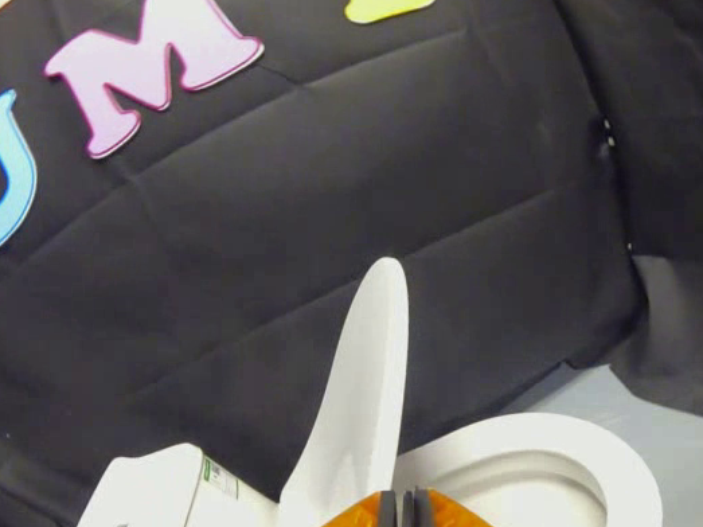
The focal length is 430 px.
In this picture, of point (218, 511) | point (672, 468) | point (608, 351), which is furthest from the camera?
point (608, 351)

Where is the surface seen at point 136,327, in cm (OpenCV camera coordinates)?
(-46.0, 13.8, 82.8)

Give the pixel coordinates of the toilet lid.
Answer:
[360, 395]

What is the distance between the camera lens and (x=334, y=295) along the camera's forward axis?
853mm

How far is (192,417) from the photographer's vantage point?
0.921 meters

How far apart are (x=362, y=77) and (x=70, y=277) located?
0.728 m

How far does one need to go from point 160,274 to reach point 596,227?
92.8cm

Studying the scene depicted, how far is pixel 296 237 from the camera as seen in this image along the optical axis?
80.5cm

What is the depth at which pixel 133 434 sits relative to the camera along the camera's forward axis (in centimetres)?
92.1

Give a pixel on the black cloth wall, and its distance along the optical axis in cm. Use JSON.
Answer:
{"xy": [367, 187], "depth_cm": 78.4}

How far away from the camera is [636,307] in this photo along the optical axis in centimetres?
95.4

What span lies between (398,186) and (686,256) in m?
0.619

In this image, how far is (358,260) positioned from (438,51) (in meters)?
0.487

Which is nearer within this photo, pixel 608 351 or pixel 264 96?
pixel 264 96

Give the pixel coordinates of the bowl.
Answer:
(535,510)

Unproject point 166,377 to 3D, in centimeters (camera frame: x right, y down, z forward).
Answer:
(-42.4, 27.5, 87.7)

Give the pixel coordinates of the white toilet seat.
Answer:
(628, 503)

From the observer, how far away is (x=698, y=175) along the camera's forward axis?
587mm

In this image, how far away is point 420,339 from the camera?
0.905 meters

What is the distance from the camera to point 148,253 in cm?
78.2

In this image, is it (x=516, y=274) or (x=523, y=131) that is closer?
(x=523, y=131)
